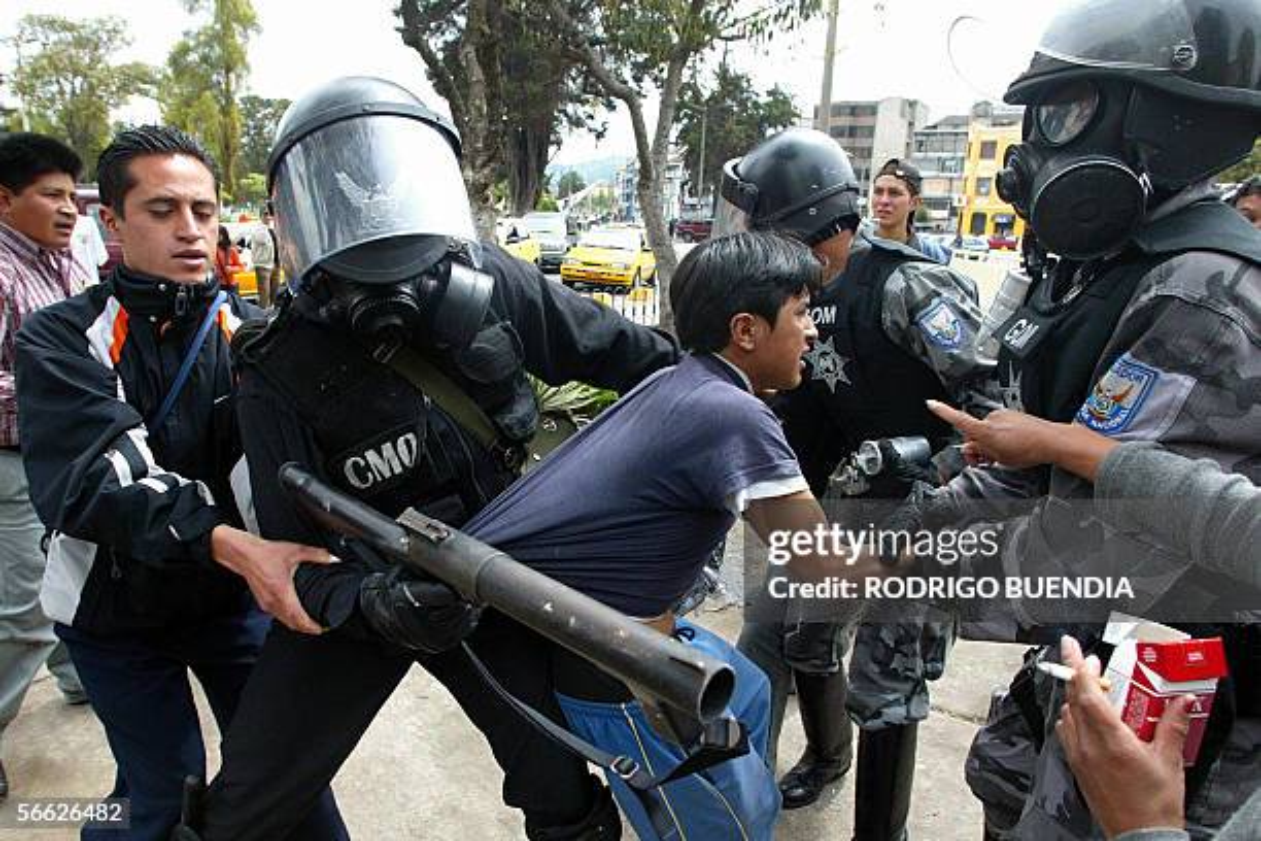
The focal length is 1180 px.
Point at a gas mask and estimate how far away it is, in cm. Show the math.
Position in the image: (1076, 172)
Opposite edges: (1074, 81), (1080, 258)
Size in the image = √((1080 - 1074)² + (258 - 81)²) = 177 px
Actual size ≈ 17.9 cm
Distance from the camera = focal length × actual size / size in the image = 1180 × 17.9 / 177 = 119.3 cm
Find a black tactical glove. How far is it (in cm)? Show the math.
Position in the image: (415, 611)
Opposite edges: (359, 592), (474, 627)
Size in the image = √((474 - 359)² + (627 - 592)²) = 120 px
Actual size ≈ 12.2 cm
Distance from the camera = focal length × actual size / size in the image = 1180 × 12.2 / 120 = 120.0 cm
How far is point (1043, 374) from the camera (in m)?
1.257
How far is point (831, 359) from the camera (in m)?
1.855
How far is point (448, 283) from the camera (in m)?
1.280
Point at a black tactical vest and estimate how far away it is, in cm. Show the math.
Position in the image: (400, 417)
Opposite edges: (250, 361), (514, 466)
Size in the image = √((514 - 250)² + (466 - 361)²) = 284 px
Actual size ≈ 32.4 cm
Distance from the camera = focal length × actual size / size in the image = 1180 × 32.4 / 284 = 134.6 cm
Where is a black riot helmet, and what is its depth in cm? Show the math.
Position in the image: (378, 213)
Opposite edges: (320, 87), (439, 343)
Size in the image = √((439 - 320)² + (343 - 87)²) = 282 px
Actual size ≈ 31.1 cm
Distance from the camera = focal length × actual size / size in the image = 1180 × 31.1 / 282 = 130.1 cm
